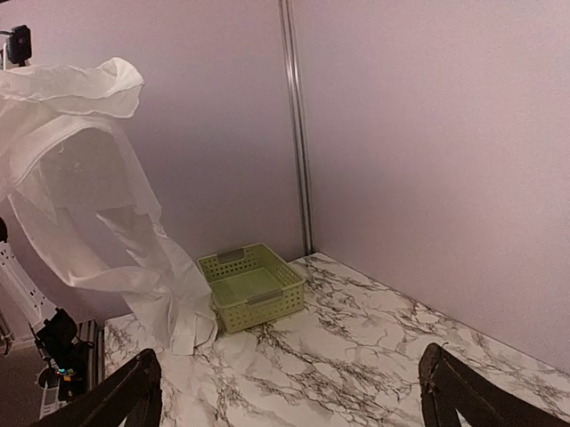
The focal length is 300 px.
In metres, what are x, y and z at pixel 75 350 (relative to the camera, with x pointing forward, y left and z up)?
(0.510, 0.465, -0.306)

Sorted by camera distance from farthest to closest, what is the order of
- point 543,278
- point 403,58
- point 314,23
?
point 314,23 → point 403,58 → point 543,278

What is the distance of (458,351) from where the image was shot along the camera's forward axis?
478 millimetres

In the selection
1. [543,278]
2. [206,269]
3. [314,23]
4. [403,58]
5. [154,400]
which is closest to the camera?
[154,400]

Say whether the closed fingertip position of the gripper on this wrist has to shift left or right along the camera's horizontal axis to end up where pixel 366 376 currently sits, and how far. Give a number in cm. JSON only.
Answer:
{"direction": "right", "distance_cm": 14.1}

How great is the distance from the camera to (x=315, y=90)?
81.3 cm

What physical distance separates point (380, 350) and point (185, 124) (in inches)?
28.16

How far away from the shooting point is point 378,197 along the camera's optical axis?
70.8 centimetres

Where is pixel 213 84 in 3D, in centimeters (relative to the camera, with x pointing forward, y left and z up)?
(77.2, 20.0, 35.1)

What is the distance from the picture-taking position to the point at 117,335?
24.80 inches

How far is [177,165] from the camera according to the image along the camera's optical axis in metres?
0.773

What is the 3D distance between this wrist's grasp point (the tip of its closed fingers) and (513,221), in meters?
0.509

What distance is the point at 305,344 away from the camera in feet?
1.905

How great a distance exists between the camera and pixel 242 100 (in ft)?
2.701

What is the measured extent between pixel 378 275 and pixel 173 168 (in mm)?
616

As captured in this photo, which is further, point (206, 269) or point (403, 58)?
point (206, 269)

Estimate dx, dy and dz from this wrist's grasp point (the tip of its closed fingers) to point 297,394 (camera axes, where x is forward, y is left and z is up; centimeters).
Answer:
(36.1, -1.7, -25.8)

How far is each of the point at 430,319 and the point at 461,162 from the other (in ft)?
1.126

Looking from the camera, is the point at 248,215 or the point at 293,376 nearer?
the point at 293,376

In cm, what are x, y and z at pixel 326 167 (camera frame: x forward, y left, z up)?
(86.5, -11.6, 12.8)

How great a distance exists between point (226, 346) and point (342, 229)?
462 mm

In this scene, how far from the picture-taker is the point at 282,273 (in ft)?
2.615

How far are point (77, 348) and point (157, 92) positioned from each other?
2.155 feet

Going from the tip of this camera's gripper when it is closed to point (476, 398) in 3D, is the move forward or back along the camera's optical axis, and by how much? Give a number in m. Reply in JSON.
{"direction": "back", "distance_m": 0.037}

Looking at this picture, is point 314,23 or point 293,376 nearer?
point 293,376

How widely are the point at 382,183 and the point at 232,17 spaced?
62.8 centimetres

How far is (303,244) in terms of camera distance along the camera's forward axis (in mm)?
1035
